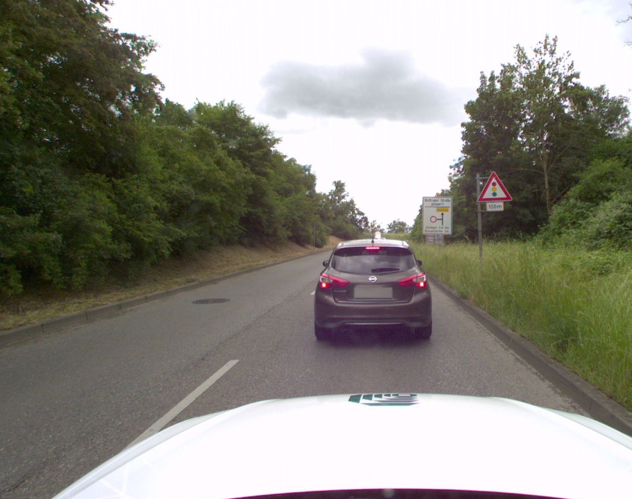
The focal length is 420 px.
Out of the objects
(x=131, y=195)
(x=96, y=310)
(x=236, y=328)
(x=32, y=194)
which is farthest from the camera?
(x=131, y=195)

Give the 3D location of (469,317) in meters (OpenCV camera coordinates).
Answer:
(2.92, 1.28, 7.58)

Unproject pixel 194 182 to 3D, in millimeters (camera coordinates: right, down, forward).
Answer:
(-4131, -2325, 15444)

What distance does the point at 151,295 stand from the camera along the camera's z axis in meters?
10.8

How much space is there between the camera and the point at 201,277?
48.6ft

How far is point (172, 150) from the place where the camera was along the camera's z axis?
1623 centimetres

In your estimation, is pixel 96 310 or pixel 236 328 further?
pixel 96 310

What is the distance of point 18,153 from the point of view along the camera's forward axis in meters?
9.53

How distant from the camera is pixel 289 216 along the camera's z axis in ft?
113

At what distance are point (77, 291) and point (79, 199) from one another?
2.27 m

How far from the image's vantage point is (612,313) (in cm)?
398

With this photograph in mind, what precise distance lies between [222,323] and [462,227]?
27803 millimetres

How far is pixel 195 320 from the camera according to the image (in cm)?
826

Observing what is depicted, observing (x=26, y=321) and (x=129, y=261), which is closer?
(x=26, y=321)

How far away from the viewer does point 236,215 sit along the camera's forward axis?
17944mm

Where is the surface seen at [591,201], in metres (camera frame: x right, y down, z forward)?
(15.62, -2.68, 21.50)

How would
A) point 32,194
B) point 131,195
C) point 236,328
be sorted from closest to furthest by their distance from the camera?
1. point 236,328
2. point 32,194
3. point 131,195

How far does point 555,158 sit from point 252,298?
28.7 meters

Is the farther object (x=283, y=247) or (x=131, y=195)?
(x=283, y=247)

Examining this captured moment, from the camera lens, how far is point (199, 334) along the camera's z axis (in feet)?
23.5

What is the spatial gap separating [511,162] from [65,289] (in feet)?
88.0

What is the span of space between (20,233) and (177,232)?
4.07 metres

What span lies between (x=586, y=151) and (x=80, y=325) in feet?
109
